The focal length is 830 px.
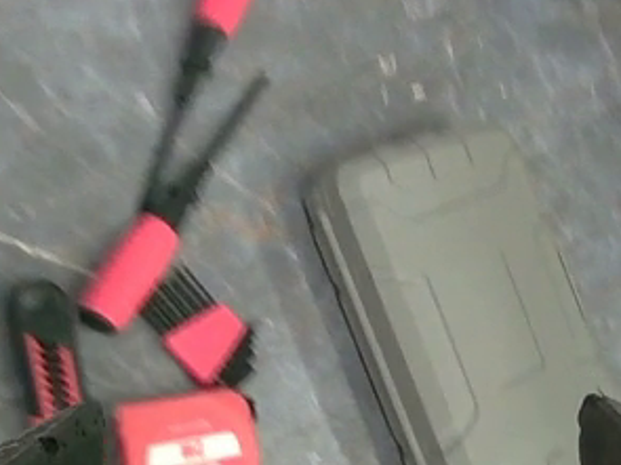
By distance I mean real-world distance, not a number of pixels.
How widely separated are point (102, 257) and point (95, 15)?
118mm

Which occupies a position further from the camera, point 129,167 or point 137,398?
point 129,167

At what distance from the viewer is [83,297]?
35.5 cm

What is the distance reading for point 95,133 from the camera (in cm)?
39.3

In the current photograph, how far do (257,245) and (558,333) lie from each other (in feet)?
0.536

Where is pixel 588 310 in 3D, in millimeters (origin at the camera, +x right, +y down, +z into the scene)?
(173, 49, 503)

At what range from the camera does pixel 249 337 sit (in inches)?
15.60

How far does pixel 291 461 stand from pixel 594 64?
343 mm

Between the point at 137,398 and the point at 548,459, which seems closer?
the point at 137,398

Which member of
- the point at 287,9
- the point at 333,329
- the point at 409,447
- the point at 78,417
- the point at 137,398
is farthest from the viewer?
the point at 287,9

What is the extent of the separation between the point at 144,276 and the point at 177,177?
0.061 m

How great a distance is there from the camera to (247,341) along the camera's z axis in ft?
1.295

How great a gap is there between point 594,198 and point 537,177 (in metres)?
0.048

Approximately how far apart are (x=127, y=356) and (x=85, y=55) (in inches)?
5.61

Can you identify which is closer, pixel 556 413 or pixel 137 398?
pixel 137 398

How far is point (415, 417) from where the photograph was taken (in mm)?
389

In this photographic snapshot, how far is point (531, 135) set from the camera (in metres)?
0.516

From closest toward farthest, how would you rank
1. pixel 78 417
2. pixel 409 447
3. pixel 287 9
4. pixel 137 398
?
pixel 78 417
pixel 137 398
pixel 409 447
pixel 287 9

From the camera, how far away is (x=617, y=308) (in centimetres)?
51.5

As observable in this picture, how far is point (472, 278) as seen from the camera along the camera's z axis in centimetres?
40.8

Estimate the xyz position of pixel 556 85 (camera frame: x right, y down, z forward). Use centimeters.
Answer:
(16.0, -9.5, 53.7)

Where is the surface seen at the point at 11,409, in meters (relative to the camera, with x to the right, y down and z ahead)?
(-0.125, 0.075, 0.346)

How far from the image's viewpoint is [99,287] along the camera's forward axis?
1.166ft
